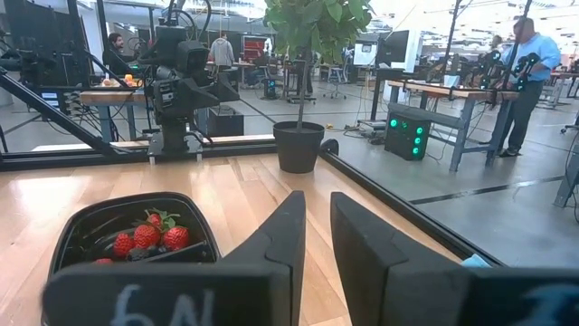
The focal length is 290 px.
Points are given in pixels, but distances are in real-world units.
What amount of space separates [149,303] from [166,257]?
319 mm

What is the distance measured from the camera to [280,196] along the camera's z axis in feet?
1.837

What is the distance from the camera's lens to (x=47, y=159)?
0.629 m

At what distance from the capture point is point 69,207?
487 mm

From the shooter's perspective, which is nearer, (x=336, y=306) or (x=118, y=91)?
(x=336, y=306)

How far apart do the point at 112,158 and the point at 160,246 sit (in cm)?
40.0

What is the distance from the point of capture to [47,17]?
166.2 cm

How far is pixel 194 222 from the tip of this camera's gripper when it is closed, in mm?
319

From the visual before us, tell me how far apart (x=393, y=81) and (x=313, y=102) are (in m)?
1.771

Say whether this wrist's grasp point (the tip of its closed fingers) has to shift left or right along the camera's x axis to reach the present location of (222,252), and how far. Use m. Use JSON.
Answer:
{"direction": "left", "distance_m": 0.101}

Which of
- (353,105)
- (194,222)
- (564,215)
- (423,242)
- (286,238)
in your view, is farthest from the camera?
(353,105)

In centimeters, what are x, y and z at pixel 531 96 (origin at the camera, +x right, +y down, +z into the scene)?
(255.5, -70.2, 310.2)

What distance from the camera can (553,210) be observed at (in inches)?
89.72

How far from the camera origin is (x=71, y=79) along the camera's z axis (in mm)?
1698

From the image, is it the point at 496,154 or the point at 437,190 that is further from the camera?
the point at 496,154

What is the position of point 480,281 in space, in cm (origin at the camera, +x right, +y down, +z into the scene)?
(2.4, 1.5, 3.7)

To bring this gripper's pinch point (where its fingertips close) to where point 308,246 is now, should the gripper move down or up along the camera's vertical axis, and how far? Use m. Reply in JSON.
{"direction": "down", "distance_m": 0.098}

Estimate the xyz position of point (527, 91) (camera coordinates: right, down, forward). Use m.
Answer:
(2.506, -0.747, 3.088)

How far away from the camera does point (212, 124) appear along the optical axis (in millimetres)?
2545

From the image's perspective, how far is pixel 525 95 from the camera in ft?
10.173

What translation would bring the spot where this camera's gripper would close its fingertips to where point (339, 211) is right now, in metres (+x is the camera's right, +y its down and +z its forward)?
(0.005, -0.003, -0.015)

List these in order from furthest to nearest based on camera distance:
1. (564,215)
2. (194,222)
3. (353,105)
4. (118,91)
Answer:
(353,105), (564,215), (118,91), (194,222)

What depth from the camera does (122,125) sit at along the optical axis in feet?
8.787

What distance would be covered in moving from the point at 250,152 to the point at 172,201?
1.206ft

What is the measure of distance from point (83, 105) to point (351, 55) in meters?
3.831

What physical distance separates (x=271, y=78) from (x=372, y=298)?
5132 millimetres
